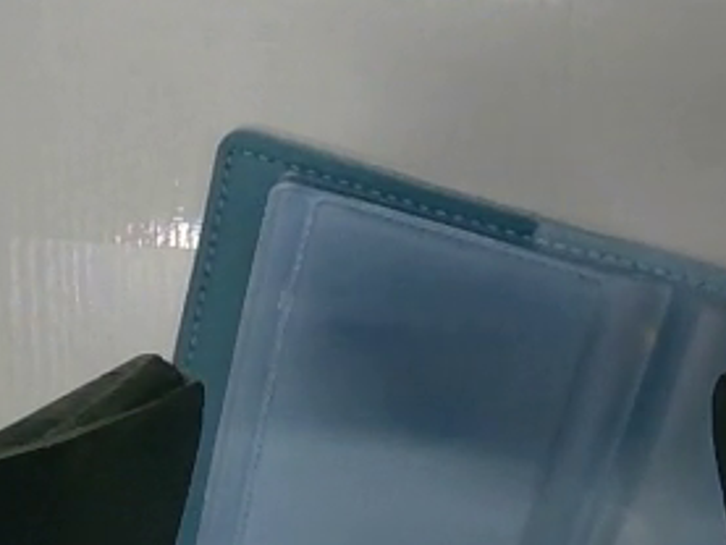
Query: Quick one: depth of pixel 457,127 in inches?
Result: Roughly 7.0 inches from the viewpoint.
Query: i need the depth for pixel 305,520
(Unit: inches)
Result: Maybe 7.9 inches.
Query: Find the distance between pixel 462,171 and the camera. (Unit: inches)
Result: Roughly 7.1 inches from the viewpoint.
Query: Compute the depth of pixel 323,142 in camera coordinates. (Unit: inches)
Result: Roughly 7.2 inches.
Query: Along the viewing direction, how far away is pixel 562,281 in inches?
Result: Roughly 7.0 inches from the viewpoint.
Query: does pixel 695,486 exceed 3 inches in distance from the camera
Reply YES or NO.
Result: YES.
Query: What's the z-distance of pixel 480,394 from the camera in inches?
Result: Around 7.3 inches.
